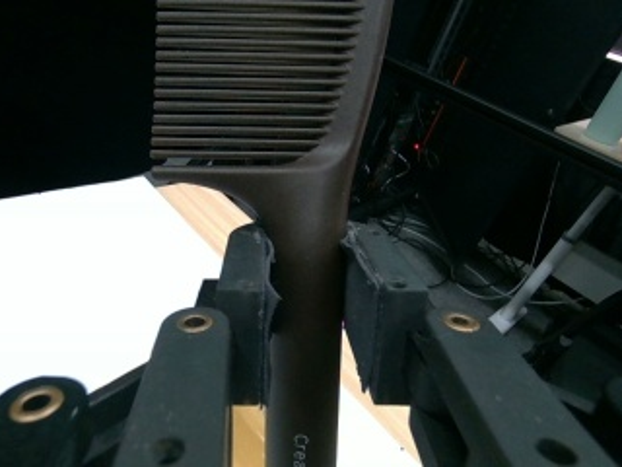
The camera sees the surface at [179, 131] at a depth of 0.080 m.
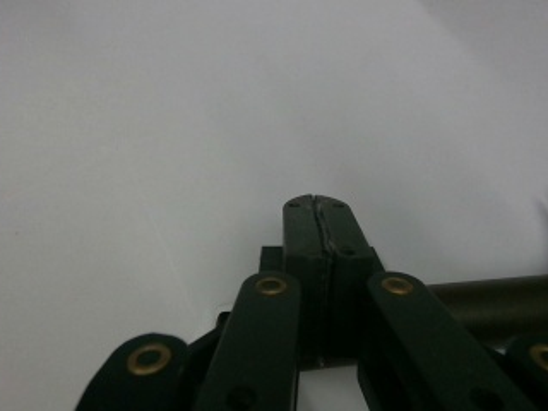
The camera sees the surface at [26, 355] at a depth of 0.108 m.
